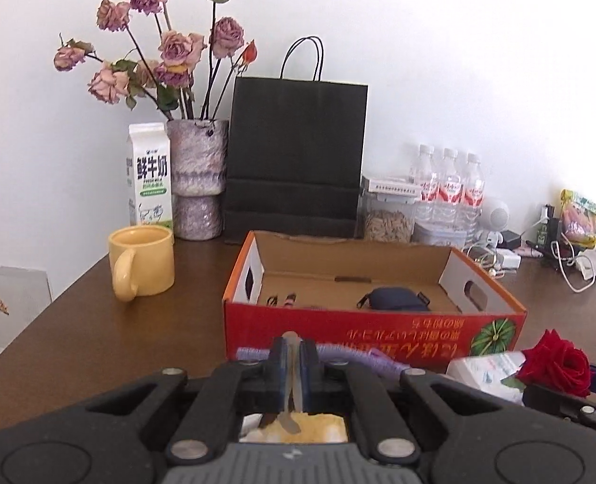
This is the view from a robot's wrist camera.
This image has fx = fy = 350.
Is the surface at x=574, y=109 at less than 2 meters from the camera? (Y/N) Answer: Y.
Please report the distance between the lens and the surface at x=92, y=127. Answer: 0.711 meters.
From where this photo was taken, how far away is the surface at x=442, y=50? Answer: 0.681 meters.
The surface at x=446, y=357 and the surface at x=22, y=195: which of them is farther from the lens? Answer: The surface at x=22, y=195.
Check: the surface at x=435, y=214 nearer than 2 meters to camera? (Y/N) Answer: Y.
